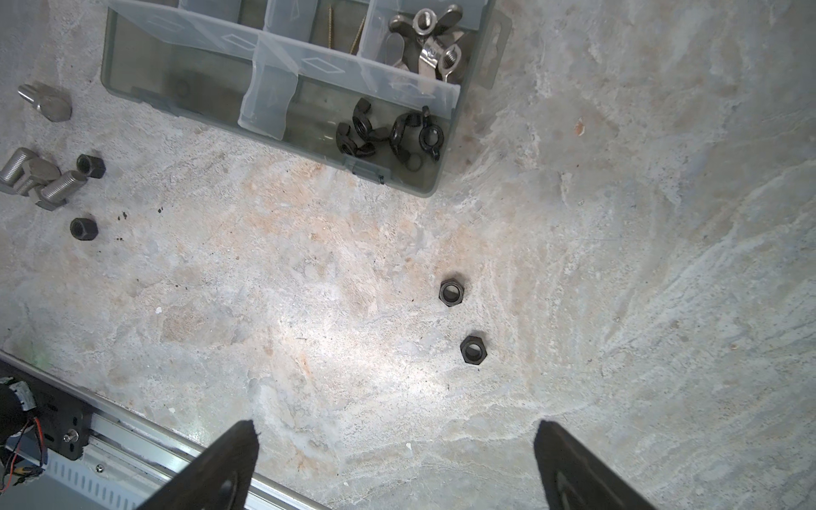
Question: What lateral offset separates the black hex nut at x=474, y=353 from the gripper's fingertips?
Answer: Right by 7.5 centimeters.

